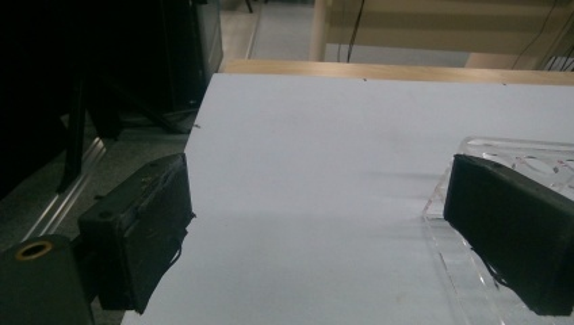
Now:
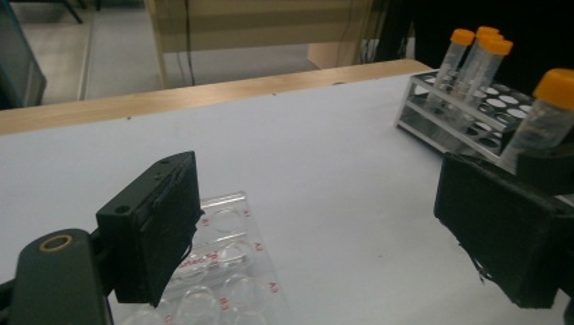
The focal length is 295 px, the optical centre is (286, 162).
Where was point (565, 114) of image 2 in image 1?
moved
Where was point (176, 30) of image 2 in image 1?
[345, 23]
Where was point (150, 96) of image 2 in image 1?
[369, 68]
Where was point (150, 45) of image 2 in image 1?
[305, 37]
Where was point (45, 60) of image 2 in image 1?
[222, 39]
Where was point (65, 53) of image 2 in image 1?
[237, 35]
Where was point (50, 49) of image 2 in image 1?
[227, 31]
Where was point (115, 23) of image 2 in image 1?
[278, 15]
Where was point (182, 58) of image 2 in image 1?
[342, 50]
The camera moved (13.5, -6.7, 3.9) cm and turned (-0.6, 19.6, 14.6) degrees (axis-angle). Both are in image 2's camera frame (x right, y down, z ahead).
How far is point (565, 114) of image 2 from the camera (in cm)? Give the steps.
Same point in image 1: it moved, so can't triangulate
Depth by eye ≈ 12.6 cm
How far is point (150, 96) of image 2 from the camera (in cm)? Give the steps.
Same point in image 1: (369, 68)
Lens distortion: small
Corrected for the turn = (369, 68) rotated by (0.6, -19.6, -14.6) degrees = (241, 62)
Parallax in x = 241 - 150 = 91 px
Pixels from centre = 241 - 286 = -45 px
Depth = (focal length × move right - pixels from centre × move ahead) / parallax = (295 × 13.5 - (-45) × 3.9) / 91 = (3982.5 - (-175.5)) / 91 = 4158 / 91 = 45.7 cm
